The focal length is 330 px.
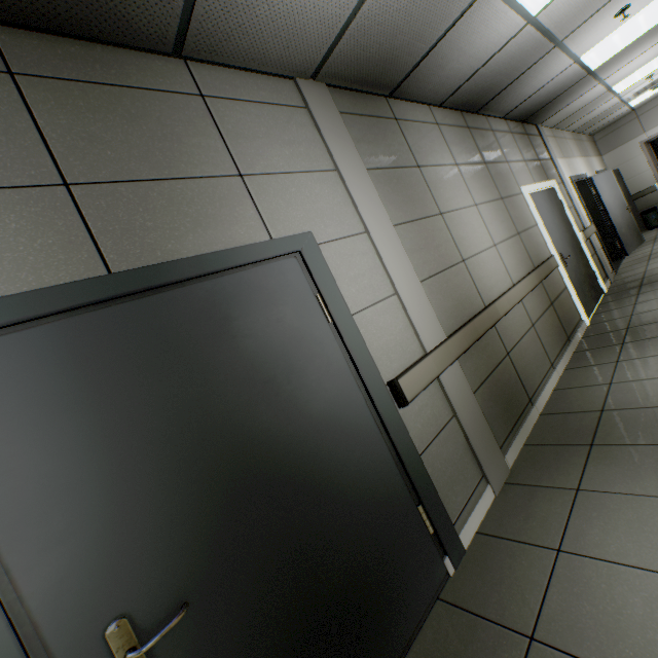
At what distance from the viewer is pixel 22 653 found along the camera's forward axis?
914 mm

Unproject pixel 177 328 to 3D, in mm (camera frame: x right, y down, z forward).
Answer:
(-646, -2, 1401)

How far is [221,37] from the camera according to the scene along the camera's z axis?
5.86ft

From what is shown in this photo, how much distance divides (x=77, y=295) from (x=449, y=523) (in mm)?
2275

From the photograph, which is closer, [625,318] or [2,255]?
[2,255]

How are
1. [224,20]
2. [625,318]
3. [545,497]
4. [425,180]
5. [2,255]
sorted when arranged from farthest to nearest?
[625,318], [425,180], [545,497], [224,20], [2,255]

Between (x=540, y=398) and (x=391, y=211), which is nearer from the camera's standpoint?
(x=391, y=211)

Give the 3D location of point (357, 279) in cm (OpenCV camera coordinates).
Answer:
(19, -33, 217)

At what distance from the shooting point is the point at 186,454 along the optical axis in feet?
4.24

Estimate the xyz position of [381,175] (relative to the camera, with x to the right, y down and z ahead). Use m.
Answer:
(0.43, -1.25, 2.68)

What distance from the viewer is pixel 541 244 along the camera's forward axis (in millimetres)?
4547

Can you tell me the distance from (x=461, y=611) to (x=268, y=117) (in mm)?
3027

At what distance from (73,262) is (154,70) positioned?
1168 mm

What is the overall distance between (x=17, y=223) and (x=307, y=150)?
64.9 inches

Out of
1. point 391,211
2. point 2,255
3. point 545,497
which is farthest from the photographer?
point 391,211

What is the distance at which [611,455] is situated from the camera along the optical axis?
223 centimetres

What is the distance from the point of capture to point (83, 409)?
1.14 metres

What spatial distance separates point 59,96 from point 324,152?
4.83 ft

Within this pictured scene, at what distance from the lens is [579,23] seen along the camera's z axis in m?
3.37

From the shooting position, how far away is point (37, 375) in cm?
110

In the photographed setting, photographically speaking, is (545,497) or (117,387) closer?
(117,387)

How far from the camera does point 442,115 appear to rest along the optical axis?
3.74 metres

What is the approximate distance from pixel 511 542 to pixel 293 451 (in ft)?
4.85
